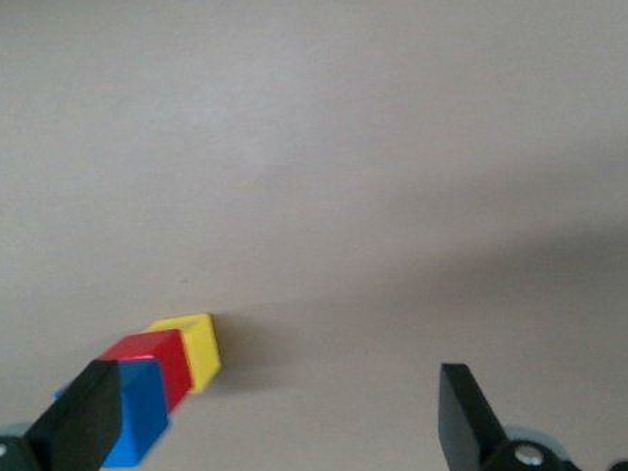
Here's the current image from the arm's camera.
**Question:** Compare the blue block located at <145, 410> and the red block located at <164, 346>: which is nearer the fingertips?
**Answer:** the blue block

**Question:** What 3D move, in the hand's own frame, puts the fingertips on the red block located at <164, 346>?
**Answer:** 0.101 m to the left; 0.088 m down; 0.222 m forward

